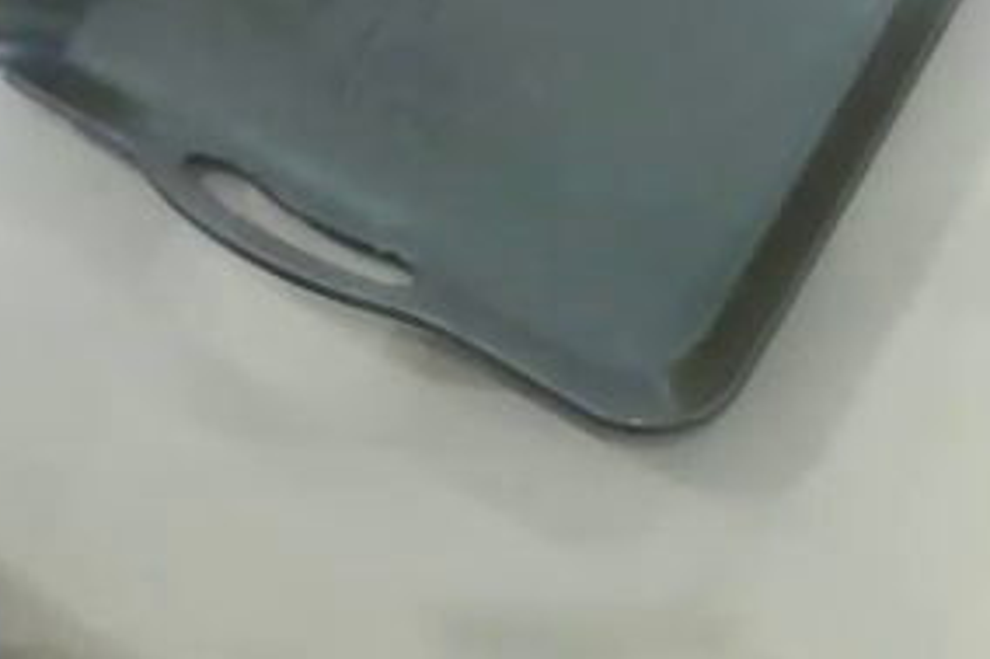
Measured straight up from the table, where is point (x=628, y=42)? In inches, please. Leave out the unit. 0.0
